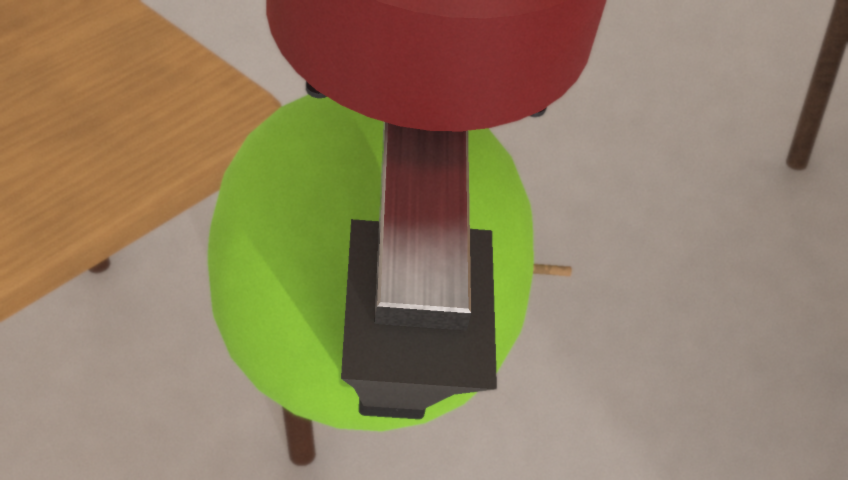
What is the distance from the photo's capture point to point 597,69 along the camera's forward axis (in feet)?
5.496

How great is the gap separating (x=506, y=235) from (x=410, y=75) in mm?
70

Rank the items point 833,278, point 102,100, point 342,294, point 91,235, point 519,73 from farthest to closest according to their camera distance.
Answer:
point 833,278 → point 102,100 → point 91,235 → point 342,294 → point 519,73

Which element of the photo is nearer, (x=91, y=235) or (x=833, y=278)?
(x=91, y=235)

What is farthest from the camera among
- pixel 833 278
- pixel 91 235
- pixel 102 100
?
pixel 833 278

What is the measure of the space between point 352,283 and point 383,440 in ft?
3.488

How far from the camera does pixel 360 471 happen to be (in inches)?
47.45

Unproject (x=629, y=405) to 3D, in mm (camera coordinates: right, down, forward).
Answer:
(224, 180, 1265)

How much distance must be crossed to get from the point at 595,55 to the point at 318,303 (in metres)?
1.513

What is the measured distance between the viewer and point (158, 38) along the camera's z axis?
3.142 feet

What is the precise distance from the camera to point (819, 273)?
1.401 meters

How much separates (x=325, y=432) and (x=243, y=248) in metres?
1.016

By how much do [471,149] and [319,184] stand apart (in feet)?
0.115

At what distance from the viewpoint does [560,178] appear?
1.515 m

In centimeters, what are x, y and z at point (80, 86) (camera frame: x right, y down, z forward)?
(-27.1, -12.1, 91.4)

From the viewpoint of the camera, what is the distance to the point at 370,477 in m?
1.200

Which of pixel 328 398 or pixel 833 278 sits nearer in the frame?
pixel 328 398

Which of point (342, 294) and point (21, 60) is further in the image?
point (21, 60)

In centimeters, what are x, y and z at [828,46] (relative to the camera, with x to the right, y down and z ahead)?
(48.4, -23.2, 138.9)

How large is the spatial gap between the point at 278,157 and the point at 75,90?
0.713 metres

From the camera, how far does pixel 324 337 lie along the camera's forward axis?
24.0 cm

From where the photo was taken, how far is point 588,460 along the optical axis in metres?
1.216

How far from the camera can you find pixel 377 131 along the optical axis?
24.6cm
